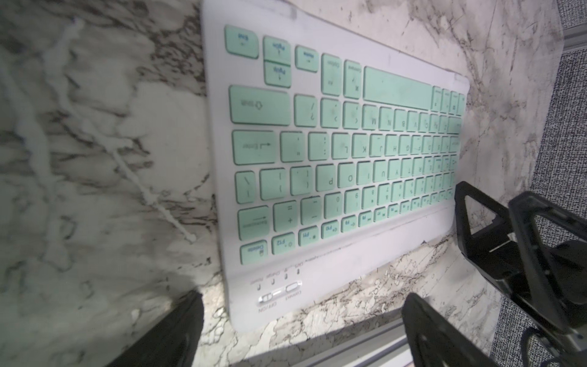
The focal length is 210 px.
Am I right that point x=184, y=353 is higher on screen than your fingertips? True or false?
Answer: false
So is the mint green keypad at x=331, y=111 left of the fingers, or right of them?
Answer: right
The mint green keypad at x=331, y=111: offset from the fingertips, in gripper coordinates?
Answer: 1.8 cm to the right, 7.1 cm up and 6.0 cm forward
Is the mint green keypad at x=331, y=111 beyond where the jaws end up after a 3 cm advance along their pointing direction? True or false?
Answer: true
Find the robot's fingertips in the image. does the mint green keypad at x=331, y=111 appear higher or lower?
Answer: higher
